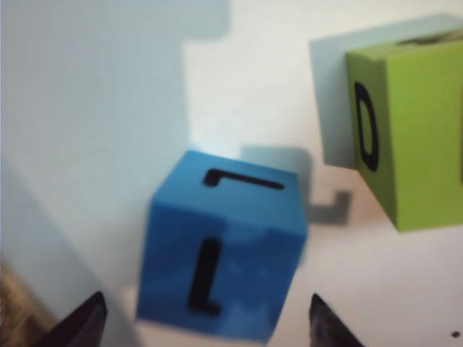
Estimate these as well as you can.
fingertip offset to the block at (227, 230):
right 0.2 inches, up 0.5 inches and forward 0.8 inches
